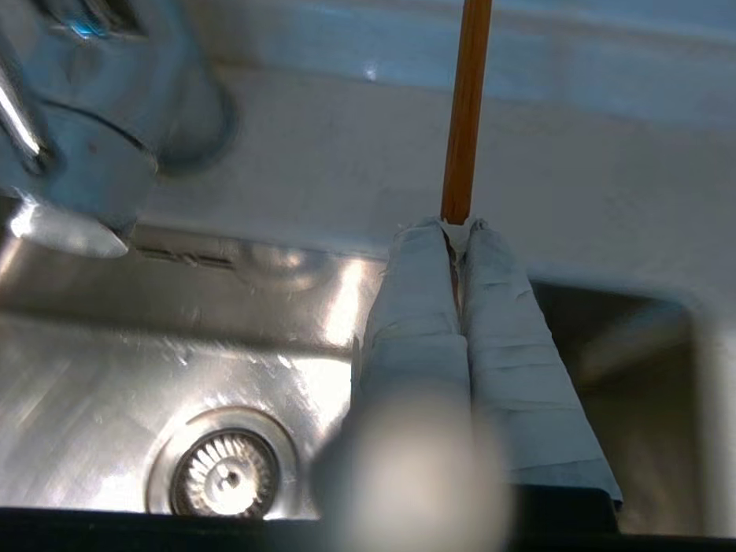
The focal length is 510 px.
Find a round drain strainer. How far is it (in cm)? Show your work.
Position in the image: (227, 472)
Edges: (177, 471), (276, 476)
Span in pixels = √((276 - 177)² + (476 - 471)²) = 99 px
Real span ≈ 7.7 cm
Depth = focal length × real span / span in pixels = 510 × 7.7 / 99 = 39.7 cm
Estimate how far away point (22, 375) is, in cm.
41.0
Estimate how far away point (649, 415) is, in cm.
25.9
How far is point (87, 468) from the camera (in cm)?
39.0
